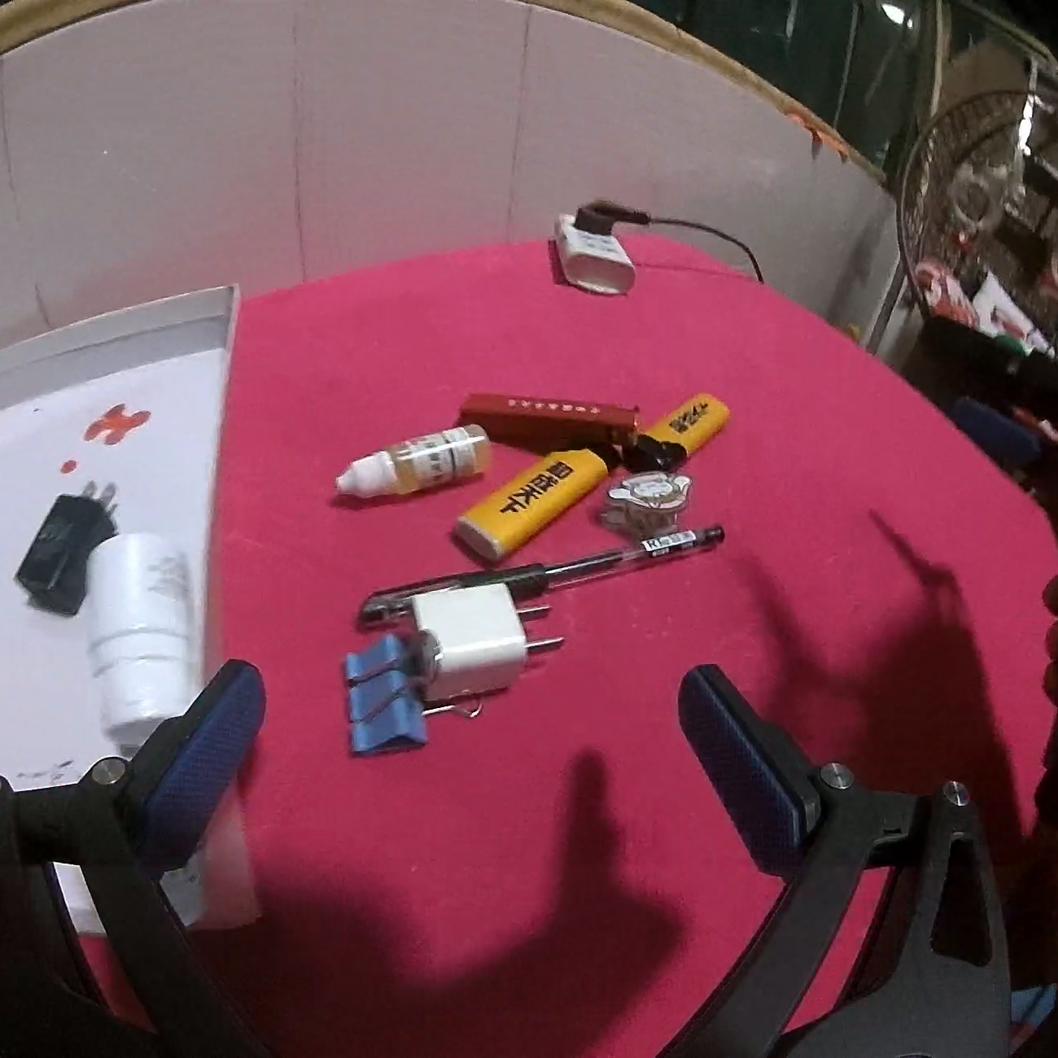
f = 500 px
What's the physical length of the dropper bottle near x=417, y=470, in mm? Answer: 62
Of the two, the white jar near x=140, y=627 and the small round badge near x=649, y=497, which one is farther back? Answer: small round badge
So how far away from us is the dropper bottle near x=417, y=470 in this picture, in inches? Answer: 7.4
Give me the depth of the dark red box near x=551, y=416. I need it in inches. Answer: 8.2
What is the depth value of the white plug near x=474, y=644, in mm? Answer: 131
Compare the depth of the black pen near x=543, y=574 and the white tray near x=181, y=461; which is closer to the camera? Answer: black pen
